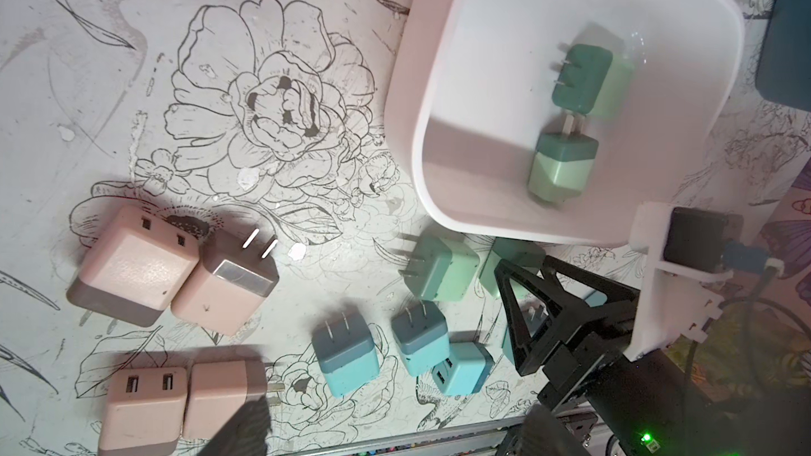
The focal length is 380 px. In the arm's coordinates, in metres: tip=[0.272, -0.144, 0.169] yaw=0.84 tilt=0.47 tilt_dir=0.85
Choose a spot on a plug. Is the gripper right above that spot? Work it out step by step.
Plug: pixel (148, 394)
Where the gripper would land: (274, 188)
Offset right in the picture ≈ -0.088 m
Offset up in the picture ≈ -0.098 m
Picture right, in the arm's axes = (cos(yaw), sin(yaw)) = (cos(0.84), sin(0.84)) = (0.667, 0.745)
Picture up, in the arm's axes = (-sin(yaw), cos(yaw)) = (-0.745, 0.667)
Move = offset right × picture right + offset up × picture up = -0.088 × (0.667, 0.745) + (-0.098) × (-0.745, 0.667) = (0.014, -0.131) m
Goal = tip + move = (0.272, -0.144) + (0.014, -0.131) = (0.286, -0.275) m
Distance to move = √(0.014² + (-0.131)²) = 0.132 m
Lined up (within 0.02 m)? 0.132 ≥ 0.02, so no
